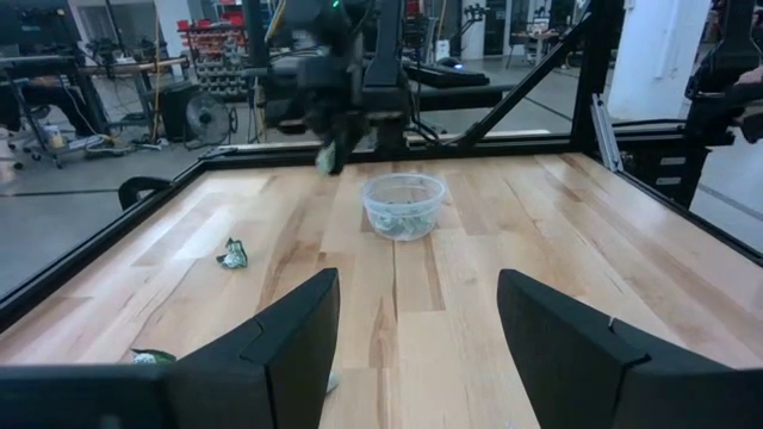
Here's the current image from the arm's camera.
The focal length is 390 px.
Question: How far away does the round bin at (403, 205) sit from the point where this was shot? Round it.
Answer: 44cm

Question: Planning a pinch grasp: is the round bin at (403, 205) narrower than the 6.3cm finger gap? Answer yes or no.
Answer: no

